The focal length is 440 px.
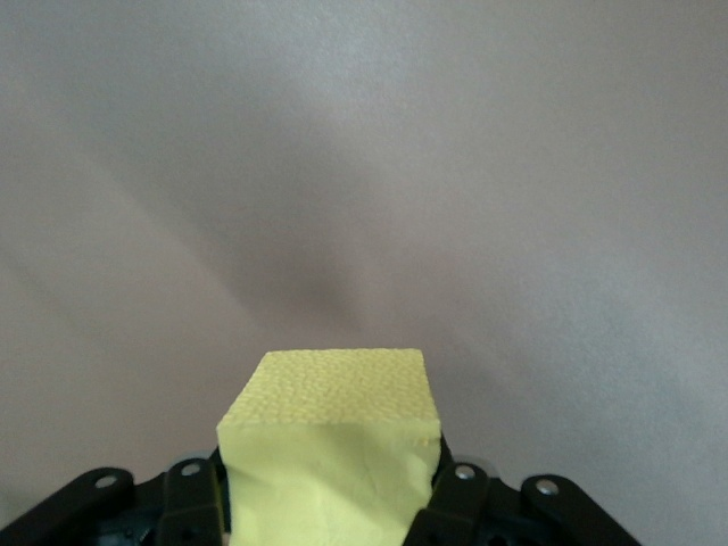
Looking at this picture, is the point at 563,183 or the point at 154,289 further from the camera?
the point at 154,289

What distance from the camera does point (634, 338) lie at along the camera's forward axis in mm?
254

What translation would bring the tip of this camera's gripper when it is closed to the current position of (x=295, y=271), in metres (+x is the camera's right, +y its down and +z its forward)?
(-0.034, -0.066, 0.109)

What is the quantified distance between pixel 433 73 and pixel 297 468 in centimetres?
20.6

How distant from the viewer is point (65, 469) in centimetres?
33.9

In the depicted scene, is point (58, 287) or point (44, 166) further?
point (58, 287)

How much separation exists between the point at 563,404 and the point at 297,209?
20.1cm

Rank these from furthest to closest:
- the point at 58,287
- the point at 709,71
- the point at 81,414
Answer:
the point at 81,414 > the point at 58,287 > the point at 709,71

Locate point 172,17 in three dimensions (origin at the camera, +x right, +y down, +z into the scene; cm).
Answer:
(-11.0, -14.7, 24.6)

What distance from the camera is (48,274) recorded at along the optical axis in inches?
11.72

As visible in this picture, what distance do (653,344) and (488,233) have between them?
11.6 cm

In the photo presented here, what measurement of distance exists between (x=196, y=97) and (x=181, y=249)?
0.09m

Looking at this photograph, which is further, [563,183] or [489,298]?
[489,298]

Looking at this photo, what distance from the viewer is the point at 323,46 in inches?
9.40

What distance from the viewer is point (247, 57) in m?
0.25

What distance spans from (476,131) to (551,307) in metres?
0.11

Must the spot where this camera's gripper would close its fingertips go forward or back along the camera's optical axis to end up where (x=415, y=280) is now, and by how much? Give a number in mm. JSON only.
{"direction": "forward", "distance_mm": 100}

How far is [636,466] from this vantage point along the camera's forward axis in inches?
10.77

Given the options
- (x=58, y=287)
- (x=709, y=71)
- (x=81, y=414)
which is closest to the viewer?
(x=709, y=71)

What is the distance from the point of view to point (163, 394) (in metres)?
0.31

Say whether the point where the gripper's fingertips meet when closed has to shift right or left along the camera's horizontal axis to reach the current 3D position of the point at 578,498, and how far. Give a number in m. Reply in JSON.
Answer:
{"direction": "right", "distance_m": 0.060}

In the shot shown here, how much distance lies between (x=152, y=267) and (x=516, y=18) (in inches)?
10.15

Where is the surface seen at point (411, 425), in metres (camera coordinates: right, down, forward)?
(0.012, 0.039, 0.116)

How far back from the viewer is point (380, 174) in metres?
0.25

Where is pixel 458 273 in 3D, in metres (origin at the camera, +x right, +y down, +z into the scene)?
(0.054, -0.002, 0.259)

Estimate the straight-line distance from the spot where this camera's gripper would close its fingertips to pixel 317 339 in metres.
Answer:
0.12

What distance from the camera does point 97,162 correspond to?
273mm
